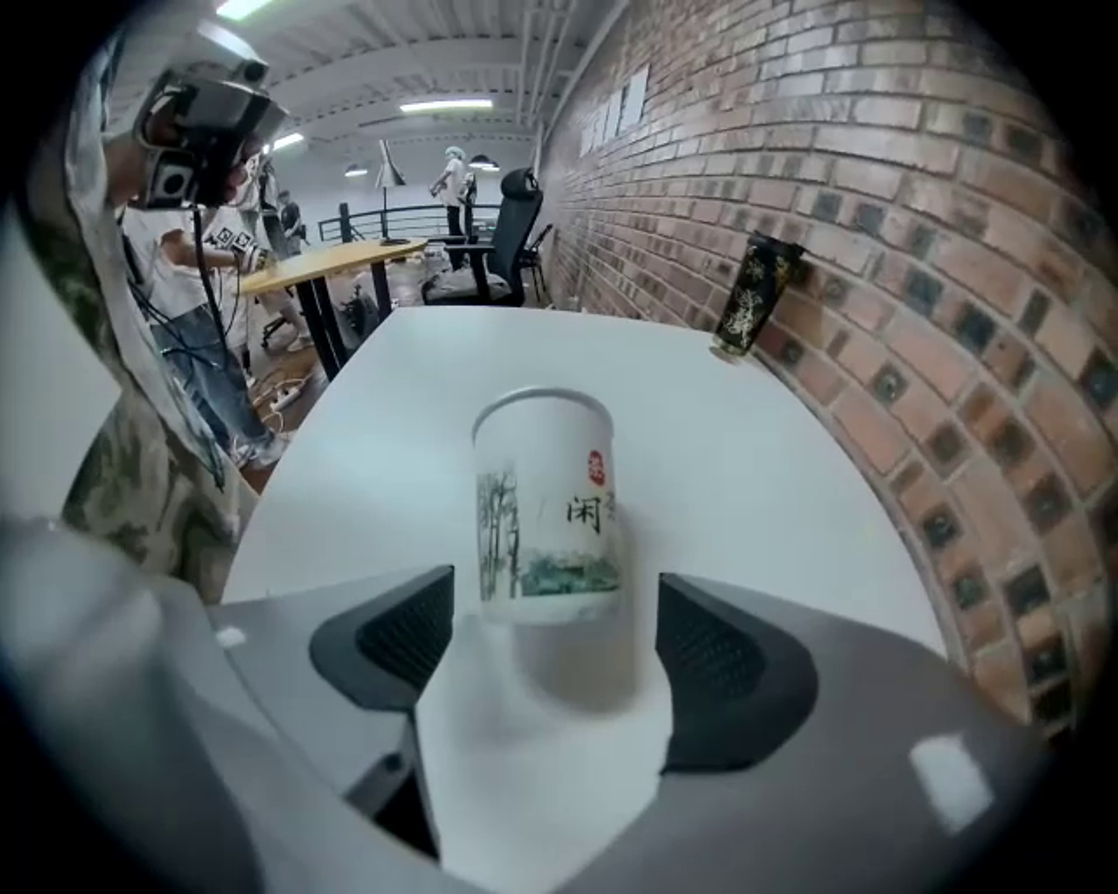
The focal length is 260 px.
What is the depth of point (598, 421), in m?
0.108
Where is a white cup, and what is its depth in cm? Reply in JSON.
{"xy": [544, 507], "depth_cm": 7.1}
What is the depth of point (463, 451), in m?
0.179
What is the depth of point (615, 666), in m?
0.102
